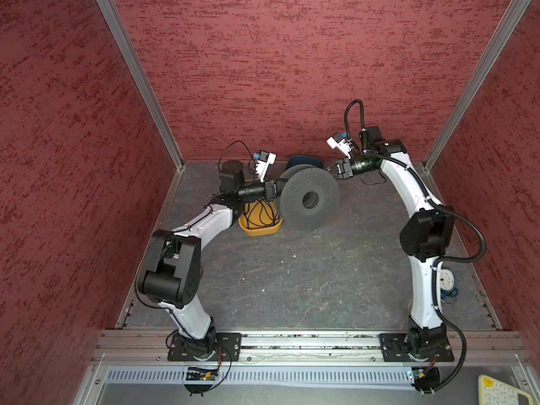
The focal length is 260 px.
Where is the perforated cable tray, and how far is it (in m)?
(268, 375), 0.721 m
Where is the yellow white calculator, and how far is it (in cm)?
(491, 391), 67.9 cm
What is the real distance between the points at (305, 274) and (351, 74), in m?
0.72
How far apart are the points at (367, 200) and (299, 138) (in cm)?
39.9
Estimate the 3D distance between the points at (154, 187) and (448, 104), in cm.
123.1
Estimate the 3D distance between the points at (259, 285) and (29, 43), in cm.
84.5
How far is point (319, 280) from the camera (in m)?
0.89
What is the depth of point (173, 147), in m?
1.19
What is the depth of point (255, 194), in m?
0.77
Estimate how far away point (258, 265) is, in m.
0.92
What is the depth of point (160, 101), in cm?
103.4
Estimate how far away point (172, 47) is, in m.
0.87
